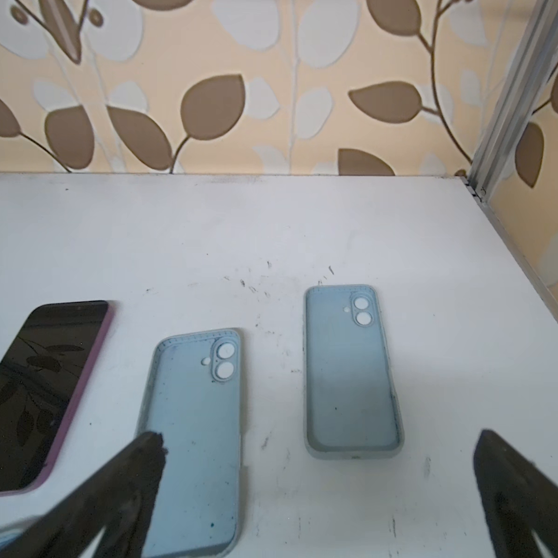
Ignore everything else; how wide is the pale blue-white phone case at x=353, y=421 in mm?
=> Maybe 72 millimeters.
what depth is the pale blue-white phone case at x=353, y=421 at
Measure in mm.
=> Depth: 239 millimeters.
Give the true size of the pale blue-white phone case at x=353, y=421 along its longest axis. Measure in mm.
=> About 151 millimeters, I think.
